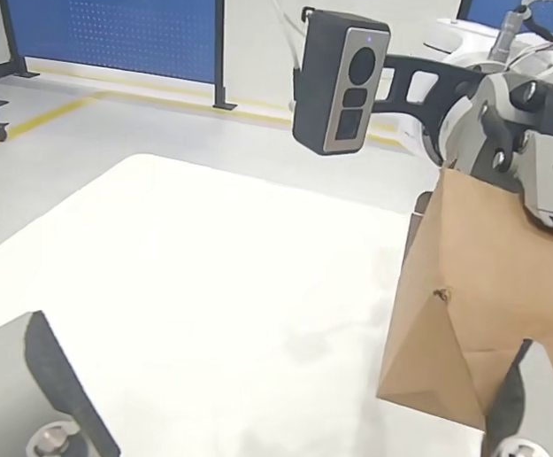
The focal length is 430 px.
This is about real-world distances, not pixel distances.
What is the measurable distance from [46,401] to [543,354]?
0.387ft

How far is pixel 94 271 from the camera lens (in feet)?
1.423

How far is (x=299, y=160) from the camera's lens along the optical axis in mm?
2539

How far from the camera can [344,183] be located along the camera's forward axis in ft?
7.597

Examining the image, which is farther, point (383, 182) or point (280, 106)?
point (280, 106)

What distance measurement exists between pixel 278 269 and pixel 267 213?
129 millimetres

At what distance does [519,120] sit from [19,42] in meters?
3.895

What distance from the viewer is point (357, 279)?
483 mm

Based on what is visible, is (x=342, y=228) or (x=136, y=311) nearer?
(x=136, y=311)

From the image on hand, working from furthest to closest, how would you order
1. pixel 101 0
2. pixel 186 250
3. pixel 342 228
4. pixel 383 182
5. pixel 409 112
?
pixel 101 0 → pixel 383 182 → pixel 342 228 → pixel 186 250 → pixel 409 112

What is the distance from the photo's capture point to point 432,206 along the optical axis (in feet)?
0.618

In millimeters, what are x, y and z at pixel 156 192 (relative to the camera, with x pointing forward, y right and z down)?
(601, -162, -46)

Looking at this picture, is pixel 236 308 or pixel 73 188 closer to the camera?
pixel 236 308

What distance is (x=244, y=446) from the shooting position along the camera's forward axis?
0.917 ft

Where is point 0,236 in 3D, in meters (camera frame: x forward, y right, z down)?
(1.567, -0.991, 0.028)

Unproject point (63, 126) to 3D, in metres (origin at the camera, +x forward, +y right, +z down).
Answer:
(2.628, -1.220, -0.575)

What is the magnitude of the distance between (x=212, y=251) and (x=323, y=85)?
29.1cm

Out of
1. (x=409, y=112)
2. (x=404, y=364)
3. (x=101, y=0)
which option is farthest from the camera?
(x=101, y=0)

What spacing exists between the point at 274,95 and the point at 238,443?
3015mm

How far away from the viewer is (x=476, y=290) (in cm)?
13.7

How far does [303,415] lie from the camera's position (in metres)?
0.309

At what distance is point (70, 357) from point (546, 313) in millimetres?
333

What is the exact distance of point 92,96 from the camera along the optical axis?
124.66 inches
